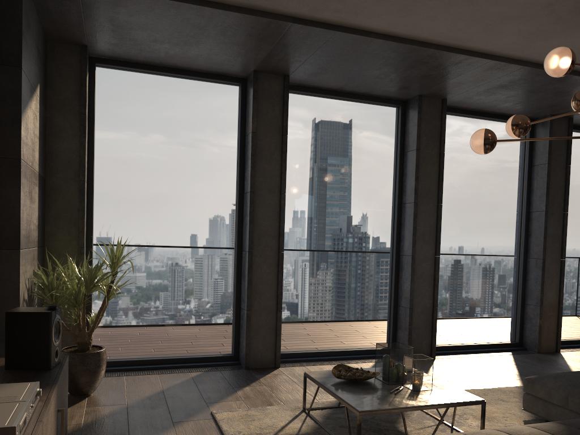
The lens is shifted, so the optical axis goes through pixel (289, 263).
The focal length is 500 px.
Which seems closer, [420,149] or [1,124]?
[1,124]

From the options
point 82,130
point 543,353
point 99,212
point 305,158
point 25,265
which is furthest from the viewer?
point 543,353

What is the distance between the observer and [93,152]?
188 inches

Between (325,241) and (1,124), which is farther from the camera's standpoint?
(325,241)

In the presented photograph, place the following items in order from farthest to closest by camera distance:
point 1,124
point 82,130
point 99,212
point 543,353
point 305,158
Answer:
point 543,353 > point 305,158 > point 99,212 > point 82,130 > point 1,124

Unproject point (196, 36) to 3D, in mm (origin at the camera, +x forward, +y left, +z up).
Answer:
(4191, 785, 1900)

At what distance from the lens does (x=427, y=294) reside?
5.81m

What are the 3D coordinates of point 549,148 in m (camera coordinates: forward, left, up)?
(6.25, -3.24, 1.43)

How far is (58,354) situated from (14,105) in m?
1.67

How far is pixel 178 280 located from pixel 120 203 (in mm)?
948

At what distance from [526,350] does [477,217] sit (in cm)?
187

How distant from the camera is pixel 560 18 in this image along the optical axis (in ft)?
12.3

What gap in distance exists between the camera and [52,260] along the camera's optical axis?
14.7 ft

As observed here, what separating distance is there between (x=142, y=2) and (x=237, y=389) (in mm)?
3159

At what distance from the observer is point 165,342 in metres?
5.11

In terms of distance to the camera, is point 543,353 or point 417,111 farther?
point 543,353

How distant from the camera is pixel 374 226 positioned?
230 inches

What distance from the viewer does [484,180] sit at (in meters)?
6.32

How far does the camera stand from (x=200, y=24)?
12.9 ft

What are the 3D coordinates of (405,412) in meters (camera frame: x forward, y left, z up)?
(3.87, -0.90, -1.16)

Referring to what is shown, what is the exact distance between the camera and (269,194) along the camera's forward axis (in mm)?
5124

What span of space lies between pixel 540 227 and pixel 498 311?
119 centimetres

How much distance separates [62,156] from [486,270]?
16.6 feet
